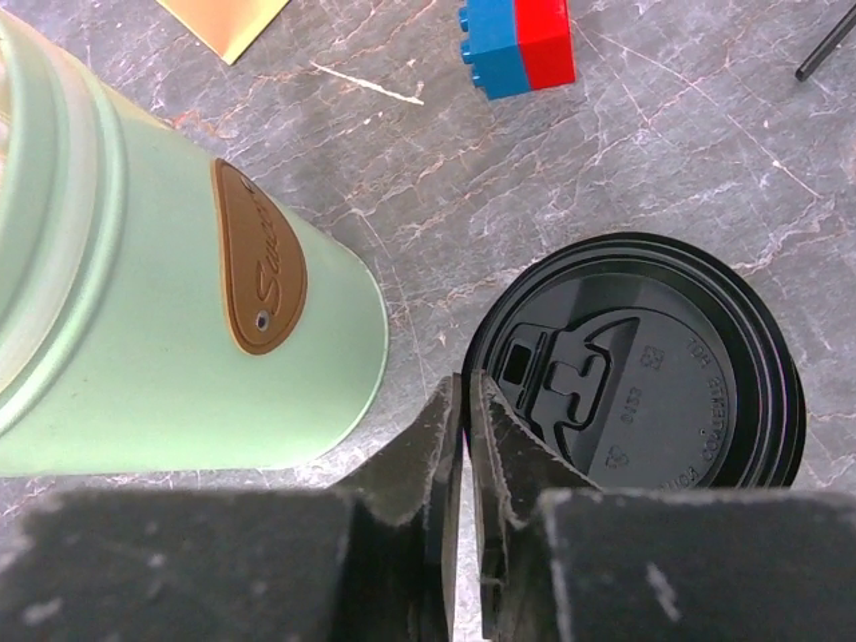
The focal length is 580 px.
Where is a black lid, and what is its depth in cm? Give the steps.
Pixel: (630, 351)
Opposite edges: (529, 269), (792, 479)
Size in pixels = sqrt((792 - 529)^2 + (479 - 269)^2) = 337 px
True size: about 9.2 cm
Depth = focal length * true size / size in pixels = 580 * 9.2 / 337 = 15.8 cm
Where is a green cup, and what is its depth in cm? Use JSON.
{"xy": [165, 344], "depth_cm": 13.2}
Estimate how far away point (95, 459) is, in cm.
14.4
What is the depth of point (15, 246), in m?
0.098
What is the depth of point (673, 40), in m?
0.237
